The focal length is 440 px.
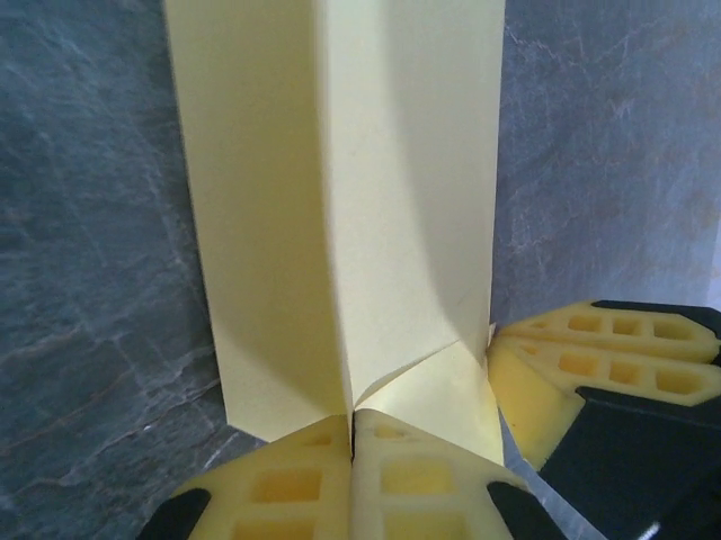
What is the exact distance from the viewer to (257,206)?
3.19 inches

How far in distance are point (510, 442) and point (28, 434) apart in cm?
17.3

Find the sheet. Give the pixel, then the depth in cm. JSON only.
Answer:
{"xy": [372, 169], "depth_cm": 9.8}

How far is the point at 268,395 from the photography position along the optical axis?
3.51 inches

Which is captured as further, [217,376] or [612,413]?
[612,413]

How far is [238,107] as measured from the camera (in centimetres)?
7.6

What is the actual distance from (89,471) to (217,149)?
0.058 m

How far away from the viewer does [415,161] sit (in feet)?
0.355

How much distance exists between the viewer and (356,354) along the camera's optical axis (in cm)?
10.4

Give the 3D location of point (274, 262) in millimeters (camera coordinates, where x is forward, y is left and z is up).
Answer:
(85, 15, 2)

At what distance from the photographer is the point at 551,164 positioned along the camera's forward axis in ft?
0.567

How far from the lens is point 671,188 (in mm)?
311

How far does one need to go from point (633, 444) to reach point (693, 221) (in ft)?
1.175

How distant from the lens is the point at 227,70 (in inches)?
2.93

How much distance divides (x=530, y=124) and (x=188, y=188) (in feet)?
0.417

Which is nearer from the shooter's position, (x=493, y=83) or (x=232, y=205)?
(x=232, y=205)

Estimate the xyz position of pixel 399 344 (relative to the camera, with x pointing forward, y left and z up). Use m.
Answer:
(0.115, -0.012, -0.019)

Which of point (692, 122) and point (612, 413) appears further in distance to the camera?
point (692, 122)
